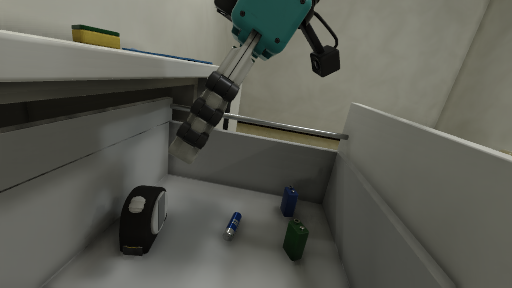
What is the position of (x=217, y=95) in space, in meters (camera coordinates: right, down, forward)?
(-0.030, -0.038, 0.166)

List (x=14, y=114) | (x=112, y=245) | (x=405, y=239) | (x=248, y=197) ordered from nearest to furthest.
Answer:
(x=405, y=239), (x=112, y=245), (x=248, y=197), (x=14, y=114)

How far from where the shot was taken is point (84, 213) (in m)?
0.24

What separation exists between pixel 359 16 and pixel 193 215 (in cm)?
339.4

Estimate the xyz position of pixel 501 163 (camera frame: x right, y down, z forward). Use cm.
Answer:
(15.0, 1.2, 13.1)

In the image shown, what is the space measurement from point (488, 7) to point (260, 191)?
13.200 ft

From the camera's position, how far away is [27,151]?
0.565ft

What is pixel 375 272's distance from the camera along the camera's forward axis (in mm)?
215

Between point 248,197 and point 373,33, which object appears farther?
point 373,33

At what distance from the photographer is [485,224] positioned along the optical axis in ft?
0.44

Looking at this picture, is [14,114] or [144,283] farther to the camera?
[14,114]

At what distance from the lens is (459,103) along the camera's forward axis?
110.20 inches

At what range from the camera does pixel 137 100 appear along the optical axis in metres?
0.44

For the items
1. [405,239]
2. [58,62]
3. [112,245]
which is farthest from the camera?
[112,245]

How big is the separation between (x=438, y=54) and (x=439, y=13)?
495mm

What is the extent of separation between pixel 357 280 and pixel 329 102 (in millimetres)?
3194

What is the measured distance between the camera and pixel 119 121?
0.27m

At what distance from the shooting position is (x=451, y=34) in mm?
2780

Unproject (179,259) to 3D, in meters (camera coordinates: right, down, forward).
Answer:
(-0.092, 0.139, 0.258)

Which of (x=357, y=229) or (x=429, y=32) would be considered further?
(x=429, y=32)

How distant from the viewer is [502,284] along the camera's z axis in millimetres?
119

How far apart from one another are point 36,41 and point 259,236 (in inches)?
11.91

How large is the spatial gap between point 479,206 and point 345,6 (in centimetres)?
339.5
